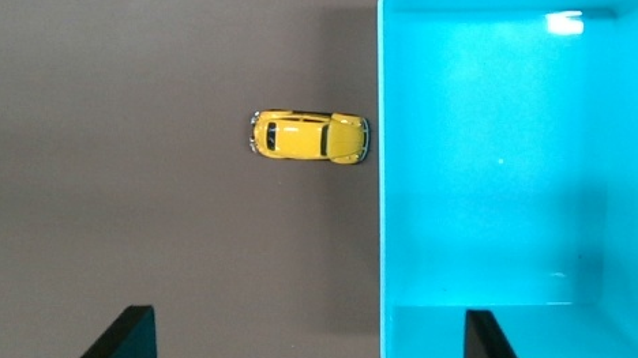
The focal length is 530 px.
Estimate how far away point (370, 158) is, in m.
0.526
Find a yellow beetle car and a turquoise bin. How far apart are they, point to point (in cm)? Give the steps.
Yellow beetle car: at (284, 134), depth ≈ 49.0 cm
Turquoise bin: at (532, 97), depth ≈ 51.2 cm
Gap in the image plane ≈ 24.1 cm
Depth gap = 51.2 - 49.0 = 2.2 cm
Distance = √(gap in the image plane² + depth gap²) = √(24.1² + 2.2²) = 24.2 cm
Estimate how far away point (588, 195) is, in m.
0.522
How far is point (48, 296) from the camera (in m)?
0.553
